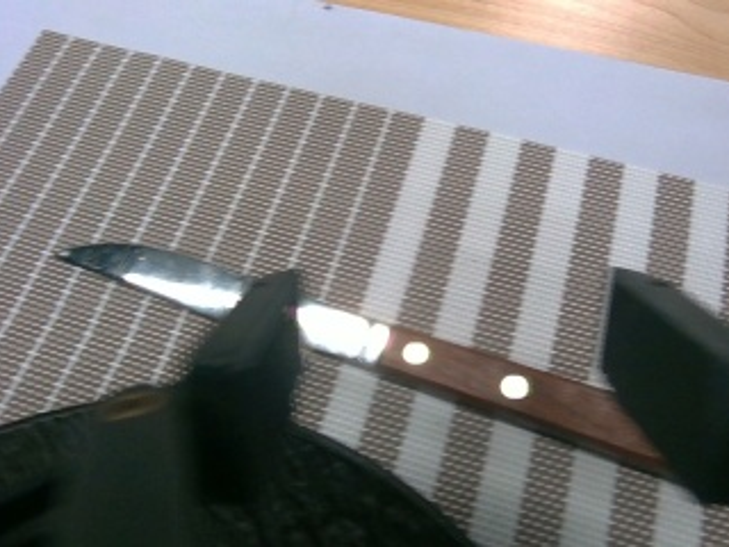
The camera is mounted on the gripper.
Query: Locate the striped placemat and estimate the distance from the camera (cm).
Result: (563, 206), 15.1 centimeters
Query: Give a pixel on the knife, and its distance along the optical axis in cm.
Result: (381, 347), 14.0 centimeters
